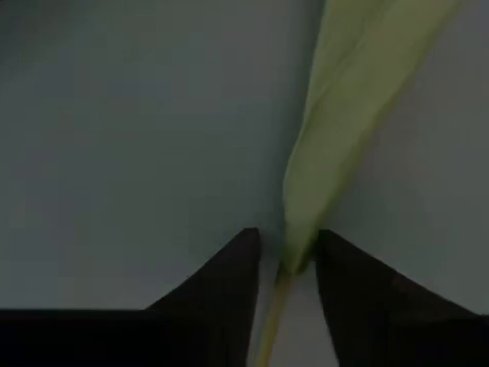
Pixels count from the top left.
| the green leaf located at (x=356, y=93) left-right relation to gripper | right |
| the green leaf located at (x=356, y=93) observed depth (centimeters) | 9.6 |
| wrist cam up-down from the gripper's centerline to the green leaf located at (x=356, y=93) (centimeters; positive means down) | -4.7 |
